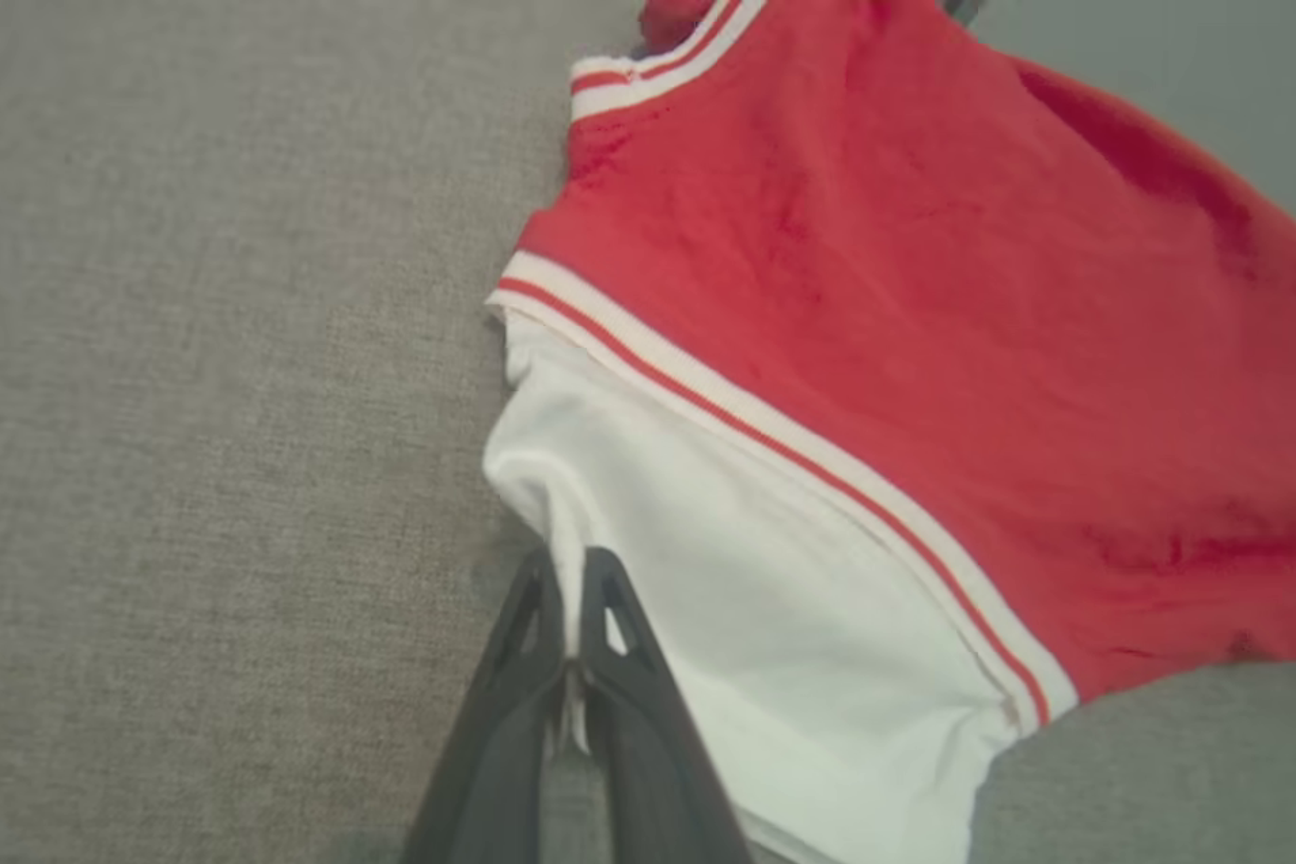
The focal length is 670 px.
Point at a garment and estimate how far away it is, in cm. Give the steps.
Location: (982, 416)
Edges: (522, 238), (1275, 658)
Size in the image = sqrt((1275 - 522)**2 + (658 - 238)**2) = 862 px
True size ~ 21.2 cm
Depth = focal length * true size / size in the image = 670 * 21.2 / 862 = 16.5 cm
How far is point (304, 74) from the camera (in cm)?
19.4
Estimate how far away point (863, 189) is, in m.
0.184
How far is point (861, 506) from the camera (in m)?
0.144
